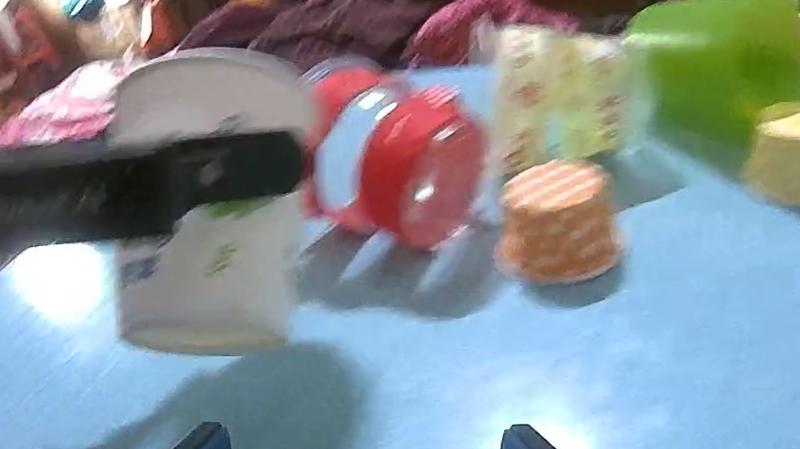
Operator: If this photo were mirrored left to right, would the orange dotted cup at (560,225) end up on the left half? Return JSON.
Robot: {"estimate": "yes"}
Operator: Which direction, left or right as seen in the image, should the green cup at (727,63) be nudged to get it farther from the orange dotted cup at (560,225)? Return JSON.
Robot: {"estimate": "right"}
